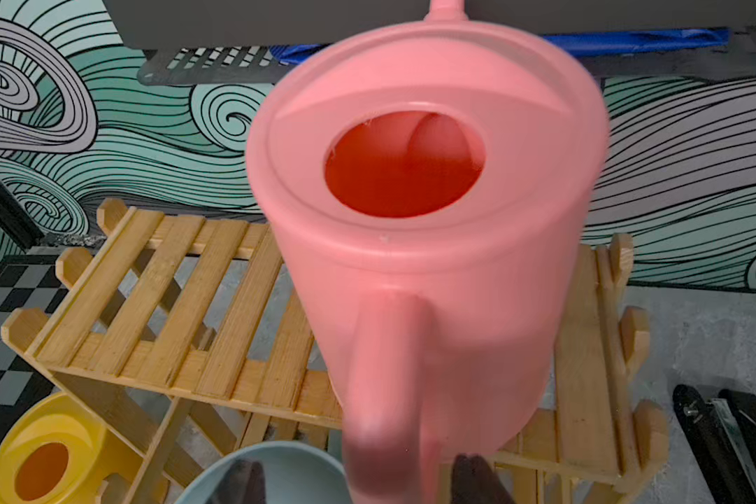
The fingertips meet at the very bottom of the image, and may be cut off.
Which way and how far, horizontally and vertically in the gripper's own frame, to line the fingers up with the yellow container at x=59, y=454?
left 0.243 meters and down 0.255 meters
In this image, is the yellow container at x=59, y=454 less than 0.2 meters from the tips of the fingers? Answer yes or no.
no
